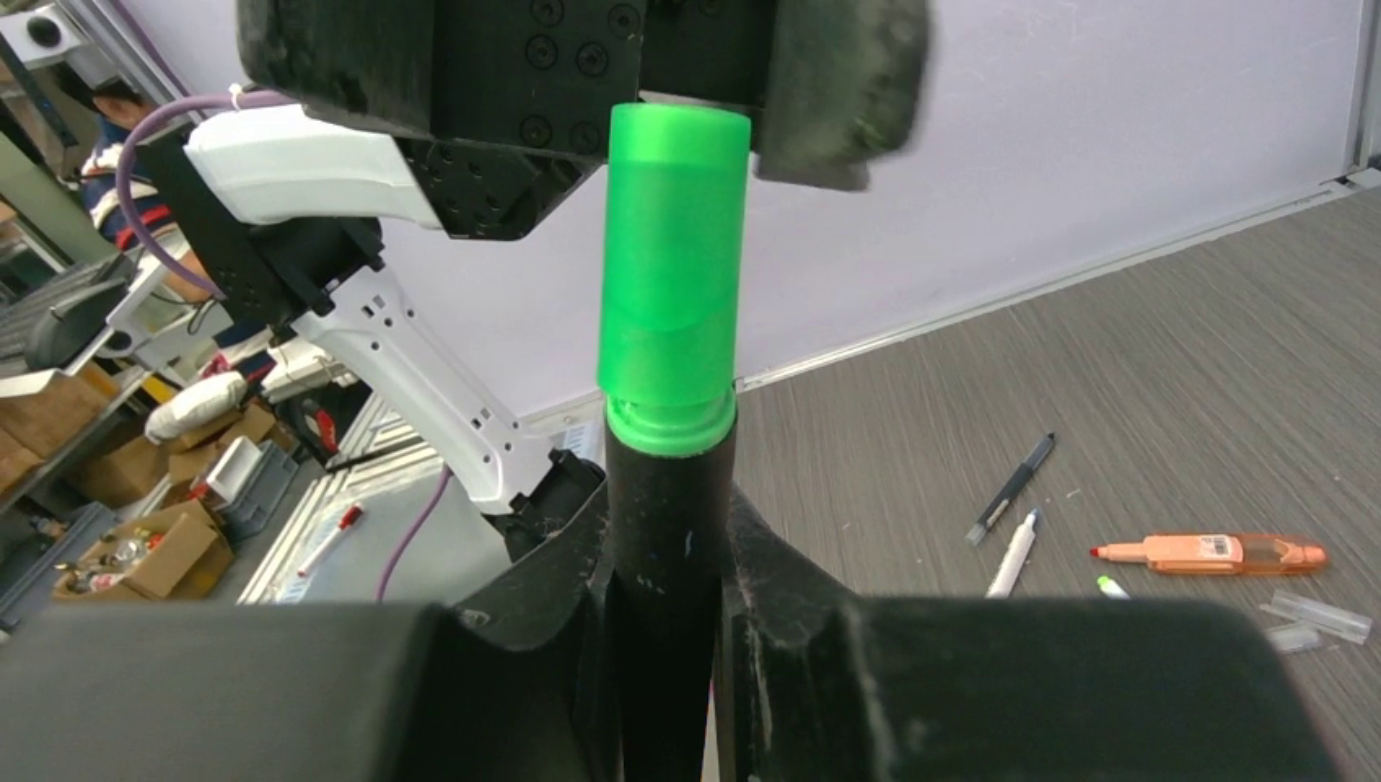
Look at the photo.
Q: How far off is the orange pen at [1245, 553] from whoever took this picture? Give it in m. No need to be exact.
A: 0.41 meters
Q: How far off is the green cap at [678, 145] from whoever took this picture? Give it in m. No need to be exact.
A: 0.07 meters
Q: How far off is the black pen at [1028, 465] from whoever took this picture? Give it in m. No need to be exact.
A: 0.53 meters
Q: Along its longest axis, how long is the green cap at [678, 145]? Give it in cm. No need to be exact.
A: 4 centimeters
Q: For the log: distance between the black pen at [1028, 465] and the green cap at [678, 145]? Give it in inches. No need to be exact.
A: 21 inches
